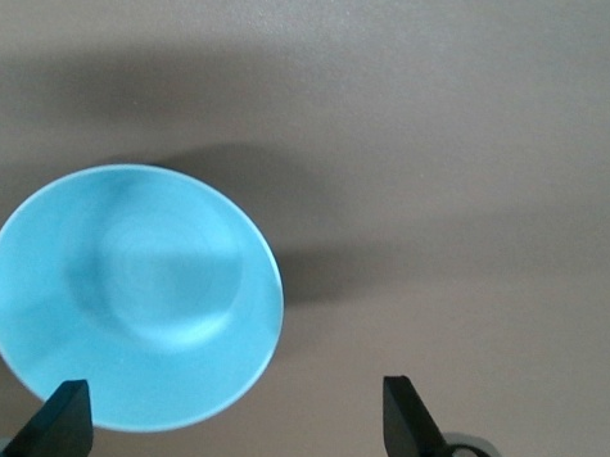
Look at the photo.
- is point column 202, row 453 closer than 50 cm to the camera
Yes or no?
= yes
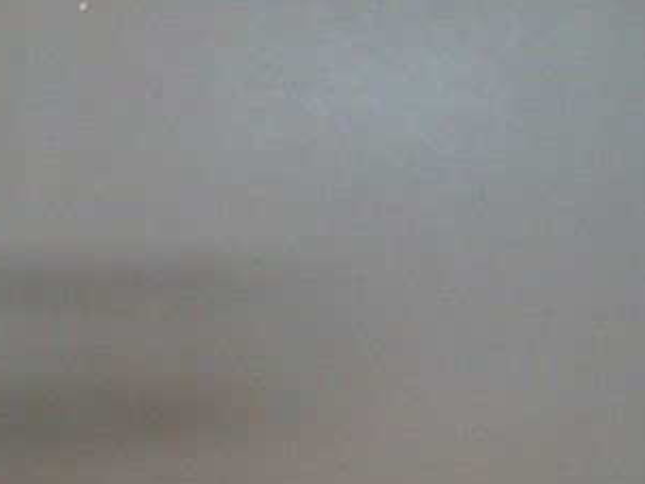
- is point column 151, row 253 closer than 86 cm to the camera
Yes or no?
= yes
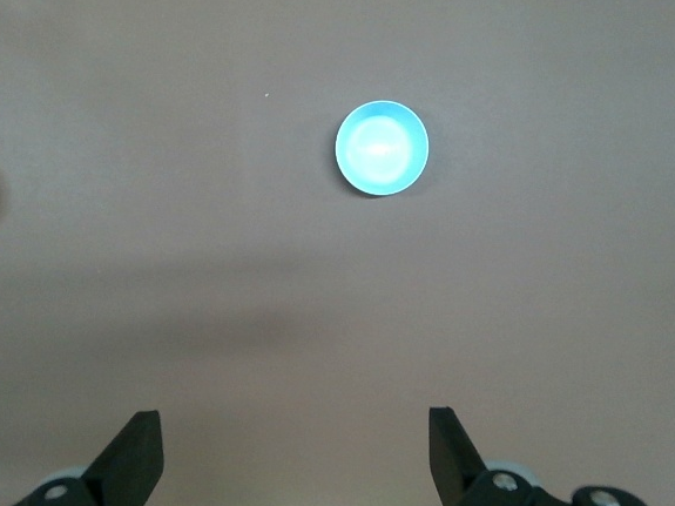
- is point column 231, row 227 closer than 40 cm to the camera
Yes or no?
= no
